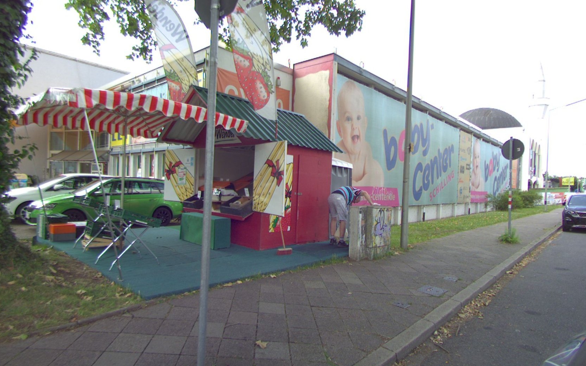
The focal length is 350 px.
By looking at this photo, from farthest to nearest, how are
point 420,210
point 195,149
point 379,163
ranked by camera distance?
point 420,210, point 379,163, point 195,149

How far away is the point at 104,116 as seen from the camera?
692cm

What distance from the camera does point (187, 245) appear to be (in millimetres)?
6634

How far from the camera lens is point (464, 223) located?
15084mm

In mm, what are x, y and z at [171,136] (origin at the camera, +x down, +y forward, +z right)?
(-1008, 7799, -2771)

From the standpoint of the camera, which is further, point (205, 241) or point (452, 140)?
point (452, 140)

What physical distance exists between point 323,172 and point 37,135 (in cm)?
2089

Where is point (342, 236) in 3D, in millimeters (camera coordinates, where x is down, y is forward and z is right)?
(1084, 7414, 1026)

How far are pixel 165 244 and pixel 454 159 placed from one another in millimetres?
26593

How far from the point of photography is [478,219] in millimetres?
17788

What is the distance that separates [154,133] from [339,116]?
9.71 meters

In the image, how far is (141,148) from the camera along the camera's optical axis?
1629 centimetres

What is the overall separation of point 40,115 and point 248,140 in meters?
3.89

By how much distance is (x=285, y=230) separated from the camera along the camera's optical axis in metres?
7.06

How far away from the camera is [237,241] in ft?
23.2

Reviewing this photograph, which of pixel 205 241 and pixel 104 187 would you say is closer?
pixel 104 187

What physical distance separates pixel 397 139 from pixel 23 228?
17717 millimetres

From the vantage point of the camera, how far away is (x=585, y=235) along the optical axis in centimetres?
1353

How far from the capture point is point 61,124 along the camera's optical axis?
21.6ft

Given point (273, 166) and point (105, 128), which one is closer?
point (273, 166)

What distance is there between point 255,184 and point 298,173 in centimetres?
111

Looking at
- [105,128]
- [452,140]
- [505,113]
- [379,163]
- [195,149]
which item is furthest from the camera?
[505,113]

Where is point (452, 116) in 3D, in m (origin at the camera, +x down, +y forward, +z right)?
(-4.78, 26.89, 11.95)
